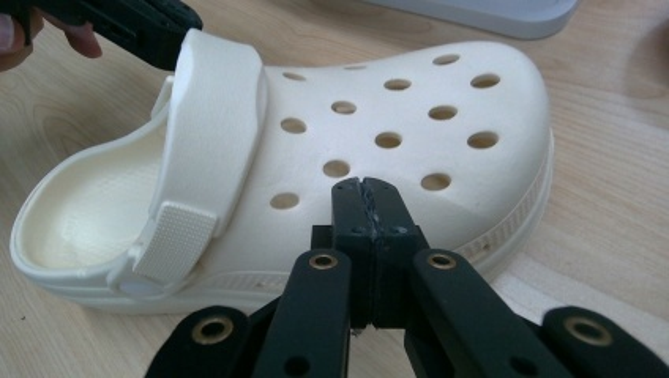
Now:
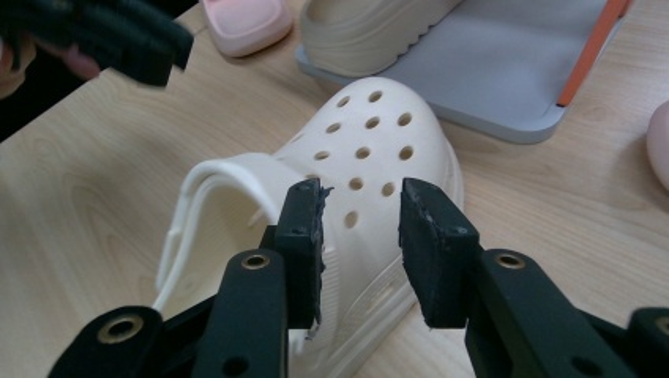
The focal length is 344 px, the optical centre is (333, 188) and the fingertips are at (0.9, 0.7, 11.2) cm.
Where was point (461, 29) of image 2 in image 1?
out of view
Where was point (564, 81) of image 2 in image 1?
out of view
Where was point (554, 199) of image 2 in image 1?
[563, 93]
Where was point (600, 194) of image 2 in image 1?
[614, 84]
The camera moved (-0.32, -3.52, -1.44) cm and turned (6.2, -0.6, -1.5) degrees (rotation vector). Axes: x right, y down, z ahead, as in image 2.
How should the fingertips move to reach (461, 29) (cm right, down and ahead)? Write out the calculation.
Same point in image 1: out of view, so can't triangulate
Depth by eye ≈ 30.0 cm
Right of the camera ≈ 11.2 cm
Down from the camera ≈ -14.1 cm
Offset = (right, down, depth) − fingertips = (11.2, -14.1, 30.0) − (0.9, 0.7, 11.2) = (10.3, -14.8, 18.8) cm
Is that point where the fingertips would close? no
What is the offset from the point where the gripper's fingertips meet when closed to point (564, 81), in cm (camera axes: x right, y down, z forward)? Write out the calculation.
Same point in image 1: out of view, so can't triangulate
Depth by eye ≈ 23.9 cm
Right of the camera ≈ 16.2 cm
Down from the camera ≈ -7.6 cm
Offset = (right, down, depth) − fingertips = (16.2, -7.6, 23.9) − (0.9, 0.7, 11.2) = (15.3, -8.3, 12.7) cm
Is that point where the fingertips would close? no
